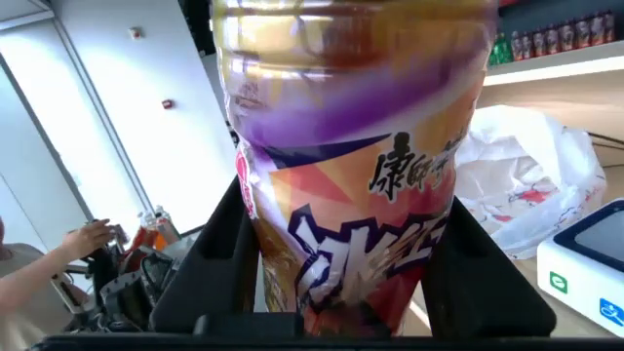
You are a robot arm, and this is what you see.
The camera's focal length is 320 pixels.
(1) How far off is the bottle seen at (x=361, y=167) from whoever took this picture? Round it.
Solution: Approximately 6 centimeters.
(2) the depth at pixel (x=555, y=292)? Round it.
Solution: It's 31 centimeters away.
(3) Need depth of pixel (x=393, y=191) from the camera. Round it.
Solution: Depth: 7 centimeters.
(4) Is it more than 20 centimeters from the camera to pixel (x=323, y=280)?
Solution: No
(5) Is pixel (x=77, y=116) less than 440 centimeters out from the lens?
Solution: Yes
